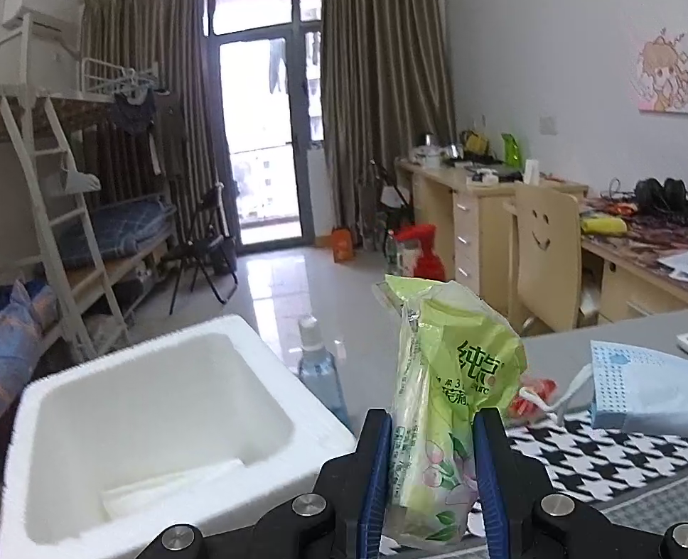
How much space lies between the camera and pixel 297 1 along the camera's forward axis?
3403mm

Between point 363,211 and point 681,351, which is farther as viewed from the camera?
point 363,211

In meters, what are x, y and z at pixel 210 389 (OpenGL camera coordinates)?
(-0.096, -0.075, -0.293)

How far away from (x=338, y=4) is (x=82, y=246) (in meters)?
2.784

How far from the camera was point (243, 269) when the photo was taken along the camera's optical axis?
3602 mm

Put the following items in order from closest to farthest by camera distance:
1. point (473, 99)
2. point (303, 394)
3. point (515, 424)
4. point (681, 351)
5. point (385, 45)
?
1. point (303, 394)
2. point (515, 424)
3. point (681, 351)
4. point (473, 99)
5. point (385, 45)

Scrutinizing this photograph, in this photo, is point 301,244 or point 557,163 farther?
point 301,244

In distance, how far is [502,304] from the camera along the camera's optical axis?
6.225 ft

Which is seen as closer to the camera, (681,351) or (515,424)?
(515,424)

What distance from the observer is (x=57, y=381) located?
244 mm

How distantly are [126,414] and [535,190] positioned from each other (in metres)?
1.183

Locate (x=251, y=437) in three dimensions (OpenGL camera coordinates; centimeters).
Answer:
(-6.6, -10.5, -28.2)

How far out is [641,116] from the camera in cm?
132.1

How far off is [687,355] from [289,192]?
3.772 metres

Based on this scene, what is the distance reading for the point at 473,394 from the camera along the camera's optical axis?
0.118m

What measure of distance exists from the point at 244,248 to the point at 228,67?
167.6 cm

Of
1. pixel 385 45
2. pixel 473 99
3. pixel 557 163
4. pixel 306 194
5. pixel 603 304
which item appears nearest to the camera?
pixel 603 304

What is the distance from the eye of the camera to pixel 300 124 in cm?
375.6

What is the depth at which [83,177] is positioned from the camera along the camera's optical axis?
68.18 inches

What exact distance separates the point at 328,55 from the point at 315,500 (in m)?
3.867

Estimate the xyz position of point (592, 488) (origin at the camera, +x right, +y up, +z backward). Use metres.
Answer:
(0.200, -0.174, -0.289)

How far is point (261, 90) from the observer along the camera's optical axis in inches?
143.89

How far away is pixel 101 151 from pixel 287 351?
2.816 m
